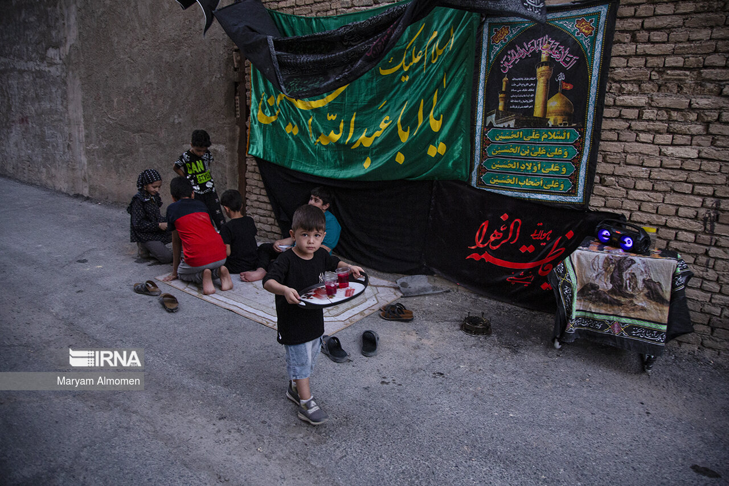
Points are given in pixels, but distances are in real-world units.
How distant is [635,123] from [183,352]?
4235mm

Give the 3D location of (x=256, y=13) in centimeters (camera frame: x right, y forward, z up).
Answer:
(-135, 582, 288)

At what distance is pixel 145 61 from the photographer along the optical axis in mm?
8023

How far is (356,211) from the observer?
5805mm

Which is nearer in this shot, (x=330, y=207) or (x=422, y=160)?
(x=422, y=160)

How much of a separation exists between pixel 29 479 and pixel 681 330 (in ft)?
14.2

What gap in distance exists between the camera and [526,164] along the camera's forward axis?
14.6ft

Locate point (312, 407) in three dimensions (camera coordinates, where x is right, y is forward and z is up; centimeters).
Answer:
(-33, 293, -104)

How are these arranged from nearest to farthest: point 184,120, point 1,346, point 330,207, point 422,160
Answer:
point 1,346, point 422,160, point 330,207, point 184,120

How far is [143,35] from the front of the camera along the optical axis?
799 centimetres

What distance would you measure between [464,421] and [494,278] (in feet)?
6.96

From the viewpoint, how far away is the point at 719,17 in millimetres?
3500

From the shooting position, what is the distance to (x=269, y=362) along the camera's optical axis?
3.69 metres

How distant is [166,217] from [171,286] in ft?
2.88

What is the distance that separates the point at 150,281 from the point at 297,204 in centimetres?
217

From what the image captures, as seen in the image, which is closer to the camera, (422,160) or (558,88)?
(558,88)

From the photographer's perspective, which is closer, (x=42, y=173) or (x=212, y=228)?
(x=212, y=228)

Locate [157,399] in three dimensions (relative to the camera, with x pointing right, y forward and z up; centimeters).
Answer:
(-141, 315, -107)

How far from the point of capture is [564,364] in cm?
373

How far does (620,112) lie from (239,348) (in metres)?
3.82

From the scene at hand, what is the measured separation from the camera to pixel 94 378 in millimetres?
3398

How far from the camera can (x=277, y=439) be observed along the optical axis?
9.20 feet

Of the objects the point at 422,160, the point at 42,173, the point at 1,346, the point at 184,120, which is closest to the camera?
the point at 1,346
